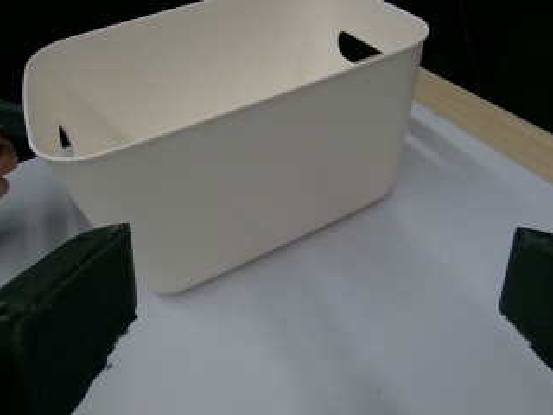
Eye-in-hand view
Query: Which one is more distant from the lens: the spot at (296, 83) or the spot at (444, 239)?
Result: spot at (296, 83)
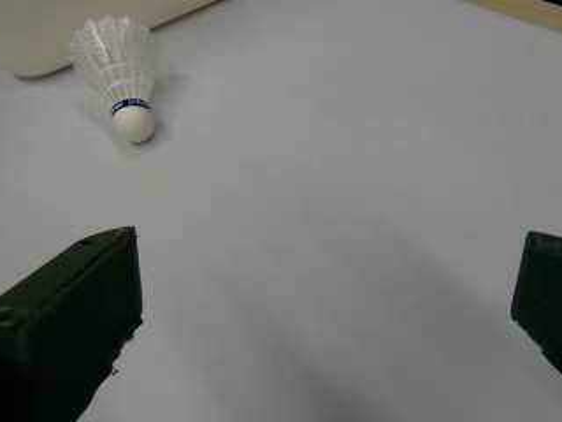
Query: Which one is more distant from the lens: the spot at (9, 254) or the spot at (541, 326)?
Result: spot at (9, 254)
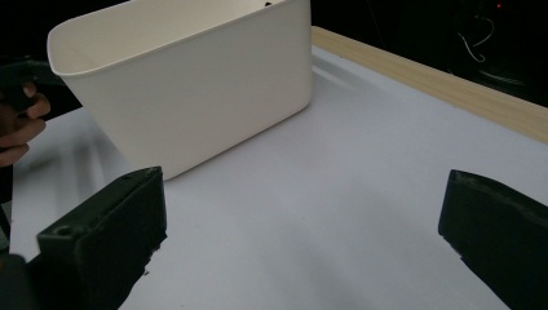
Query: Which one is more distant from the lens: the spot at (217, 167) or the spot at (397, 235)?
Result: spot at (217, 167)
